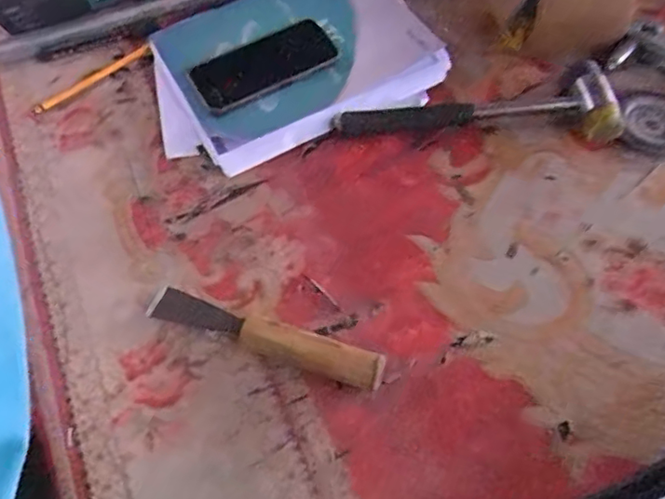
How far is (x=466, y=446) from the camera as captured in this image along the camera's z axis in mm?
483

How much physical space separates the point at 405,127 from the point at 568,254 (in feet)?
0.692

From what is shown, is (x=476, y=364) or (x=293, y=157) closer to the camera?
(x=476, y=364)

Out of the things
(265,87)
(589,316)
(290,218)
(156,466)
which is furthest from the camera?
(265,87)

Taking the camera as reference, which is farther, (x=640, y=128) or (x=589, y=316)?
(x=640, y=128)

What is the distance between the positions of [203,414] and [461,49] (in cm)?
57.4

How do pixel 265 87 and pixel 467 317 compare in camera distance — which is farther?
pixel 265 87

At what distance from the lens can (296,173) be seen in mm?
622

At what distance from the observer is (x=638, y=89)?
2.082 feet

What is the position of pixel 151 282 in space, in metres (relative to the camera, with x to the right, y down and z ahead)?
(-0.169, 0.031, 0.561)

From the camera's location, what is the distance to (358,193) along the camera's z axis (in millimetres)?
610

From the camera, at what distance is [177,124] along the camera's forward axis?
65.5 centimetres

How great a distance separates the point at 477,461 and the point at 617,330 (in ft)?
0.557

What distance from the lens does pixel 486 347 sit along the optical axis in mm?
525

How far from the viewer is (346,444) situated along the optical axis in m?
0.482

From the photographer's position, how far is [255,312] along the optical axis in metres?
0.551

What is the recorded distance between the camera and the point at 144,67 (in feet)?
2.294

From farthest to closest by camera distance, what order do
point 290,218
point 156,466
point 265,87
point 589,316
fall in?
point 265,87 → point 290,218 → point 589,316 → point 156,466

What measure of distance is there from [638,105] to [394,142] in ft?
0.830

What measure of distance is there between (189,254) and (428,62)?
347mm

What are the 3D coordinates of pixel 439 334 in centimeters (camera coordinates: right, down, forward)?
(9.4, 7.5, 52.9)

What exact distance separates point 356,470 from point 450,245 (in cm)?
22.6

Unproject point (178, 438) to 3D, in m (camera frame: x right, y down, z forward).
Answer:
(-0.126, 0.154, 0.491)
